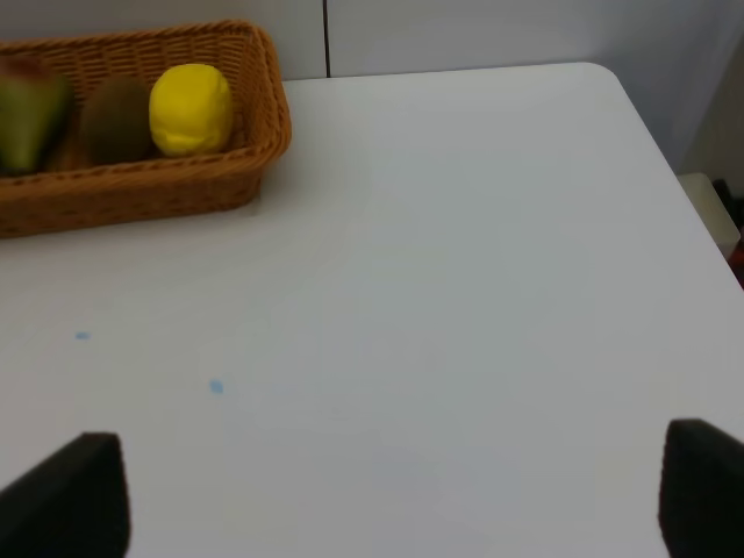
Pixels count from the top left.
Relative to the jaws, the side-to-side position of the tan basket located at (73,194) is 203 mm left.
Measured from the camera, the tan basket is 475 mm away.
